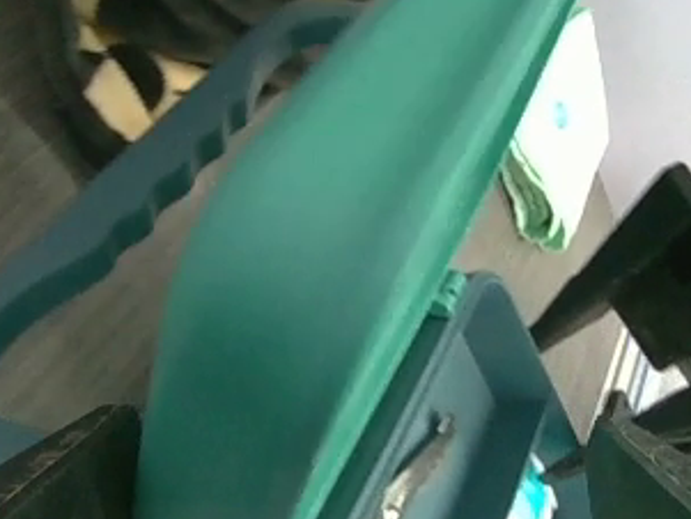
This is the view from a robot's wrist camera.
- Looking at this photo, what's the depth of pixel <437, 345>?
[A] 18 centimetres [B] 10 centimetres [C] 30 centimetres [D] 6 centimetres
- C
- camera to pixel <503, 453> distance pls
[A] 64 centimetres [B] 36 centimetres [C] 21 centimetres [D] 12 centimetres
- B
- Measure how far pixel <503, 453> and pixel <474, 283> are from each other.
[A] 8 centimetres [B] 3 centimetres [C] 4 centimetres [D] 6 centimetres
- A
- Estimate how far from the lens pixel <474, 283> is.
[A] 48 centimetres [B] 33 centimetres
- B
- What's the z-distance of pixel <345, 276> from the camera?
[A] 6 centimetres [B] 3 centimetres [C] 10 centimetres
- C
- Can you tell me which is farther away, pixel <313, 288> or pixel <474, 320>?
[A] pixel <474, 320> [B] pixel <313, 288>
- A
